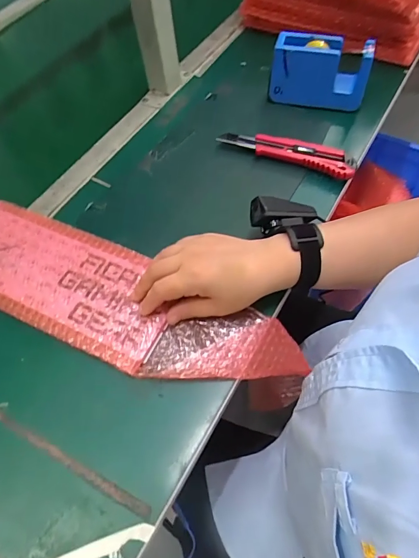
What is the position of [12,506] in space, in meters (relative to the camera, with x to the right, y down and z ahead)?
(-0.166, 0.192, 0.326)

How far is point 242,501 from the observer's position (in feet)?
1.58

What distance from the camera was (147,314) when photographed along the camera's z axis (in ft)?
1.30

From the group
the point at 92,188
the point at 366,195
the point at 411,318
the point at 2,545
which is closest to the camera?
the point at 411,318

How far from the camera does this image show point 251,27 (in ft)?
2.20

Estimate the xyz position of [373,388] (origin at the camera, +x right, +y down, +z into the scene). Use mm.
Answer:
(105, 70, 248)

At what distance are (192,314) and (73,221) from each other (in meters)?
0.21

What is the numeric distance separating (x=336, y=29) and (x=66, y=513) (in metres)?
0.72

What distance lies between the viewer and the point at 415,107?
61.32 inches

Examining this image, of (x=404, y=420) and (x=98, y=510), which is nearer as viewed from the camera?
(x=404, y=420)

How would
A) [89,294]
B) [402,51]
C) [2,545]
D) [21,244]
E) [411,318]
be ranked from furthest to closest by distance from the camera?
[402,51] → [21,244] → [89,294] → [2,545] → [411,318]

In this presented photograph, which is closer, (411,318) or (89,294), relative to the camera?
(411,318)

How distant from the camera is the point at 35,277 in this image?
43.2 cm

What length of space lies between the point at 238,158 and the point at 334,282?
22.9 cm

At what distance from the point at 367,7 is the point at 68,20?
0.77 metres

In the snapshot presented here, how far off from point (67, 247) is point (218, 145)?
0.803ft

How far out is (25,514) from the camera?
0.32 meters

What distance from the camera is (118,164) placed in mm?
520

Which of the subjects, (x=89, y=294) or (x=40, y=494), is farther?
(x=89, y=294)

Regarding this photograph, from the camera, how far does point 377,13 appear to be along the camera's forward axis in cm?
55.6

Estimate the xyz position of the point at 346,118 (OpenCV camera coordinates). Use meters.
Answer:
(0.196, -0.229, 0.553)

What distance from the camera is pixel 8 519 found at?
12.63 inches

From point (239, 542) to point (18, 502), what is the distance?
0.859ft
